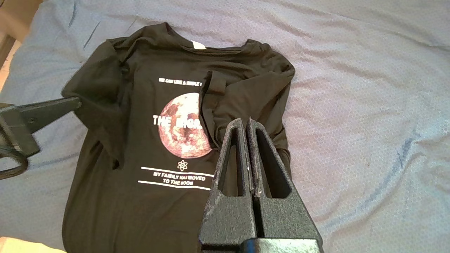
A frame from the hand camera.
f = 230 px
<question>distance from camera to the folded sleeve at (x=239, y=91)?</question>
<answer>47.4cm</answer>
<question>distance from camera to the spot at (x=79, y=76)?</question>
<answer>36.4cm</answer>
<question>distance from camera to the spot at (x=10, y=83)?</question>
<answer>48.7cm</answer>
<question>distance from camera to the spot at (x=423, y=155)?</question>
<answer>45.7cm</answer>
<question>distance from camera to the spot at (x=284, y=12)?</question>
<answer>52.9cm</answer>
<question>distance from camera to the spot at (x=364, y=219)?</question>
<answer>43.1cm</answer>
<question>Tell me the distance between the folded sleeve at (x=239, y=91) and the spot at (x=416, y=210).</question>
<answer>42.0cm</answer>
